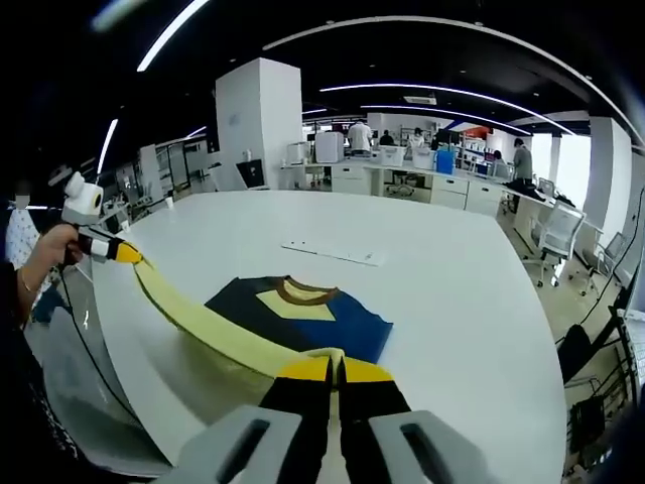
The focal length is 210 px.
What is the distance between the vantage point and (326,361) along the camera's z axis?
0.10 metres

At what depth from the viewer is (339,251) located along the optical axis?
1.879 feet

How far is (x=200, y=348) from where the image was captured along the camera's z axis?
0.30 meters

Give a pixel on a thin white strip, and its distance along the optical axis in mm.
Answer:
(333, 251), 574 mm

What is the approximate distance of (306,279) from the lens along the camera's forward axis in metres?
0.47

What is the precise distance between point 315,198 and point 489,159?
4.67 metres

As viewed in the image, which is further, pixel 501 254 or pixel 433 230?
pixel 433 230

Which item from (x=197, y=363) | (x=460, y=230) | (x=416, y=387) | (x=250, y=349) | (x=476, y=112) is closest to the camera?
(x=250, y=349)

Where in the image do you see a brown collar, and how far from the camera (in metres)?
(309, 299), 0.409 metres

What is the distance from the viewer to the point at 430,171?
192.6 centimetres

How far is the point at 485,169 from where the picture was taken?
141.48 inches

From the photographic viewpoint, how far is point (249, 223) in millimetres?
799

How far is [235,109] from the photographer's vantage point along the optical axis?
229.3 cm

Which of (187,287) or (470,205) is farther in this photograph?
(470,205)

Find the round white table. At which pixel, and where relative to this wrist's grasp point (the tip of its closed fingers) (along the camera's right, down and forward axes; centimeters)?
(455, 303), offset (24.1, 3.5, 25.1)

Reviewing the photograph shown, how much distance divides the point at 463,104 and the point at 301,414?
699.3 cm

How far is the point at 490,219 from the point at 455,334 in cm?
77.3

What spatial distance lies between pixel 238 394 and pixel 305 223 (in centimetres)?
61.3

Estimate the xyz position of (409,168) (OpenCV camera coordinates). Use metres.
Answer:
(0.816, -0.945, 1.986)

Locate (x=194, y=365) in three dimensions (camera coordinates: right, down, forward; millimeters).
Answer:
(-232, 180, 269)
